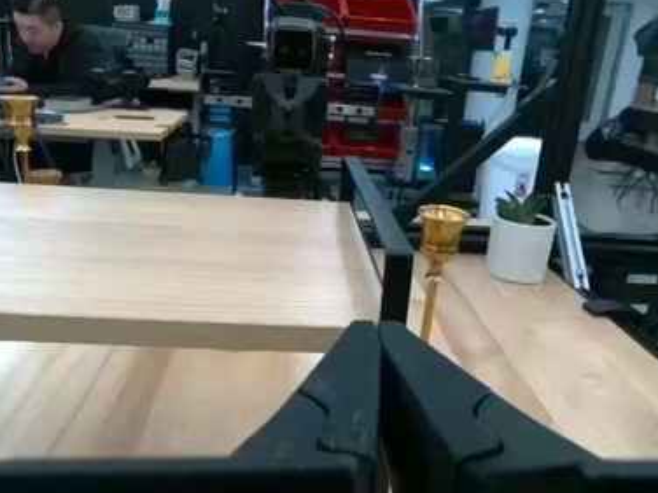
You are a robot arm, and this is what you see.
**Estimate how far from the lens the spot at (104, 215) is.
(A) 0.3 meters (B) 0.5 meters**
A

**Tell me whether the spot at (230, 14) is closer to the camera than the spot at (109, 133).
(A) No (B) Yes**
A

**Camera distance of the spot at (279, 23)?
(A) 0.6 meters (B) 0.4 meters**
A

**Depth to the spot at (21, 21), please.
(A) 2.7 meters (B) 1.8 meters**
A

**Where along the depth axis is the spot at (182, 124), counting from the camera?
(A) 1.2 meters (B) 0.3 meters (C) 0.6 meters (D) 2.5 meters**
D

**How far is the spot at (279, 23) to the spot at (109, 133)?
(A) 11.7 meters (B) 3.1 meters (C) 1.6 meters (D) 6.0 meters**
C

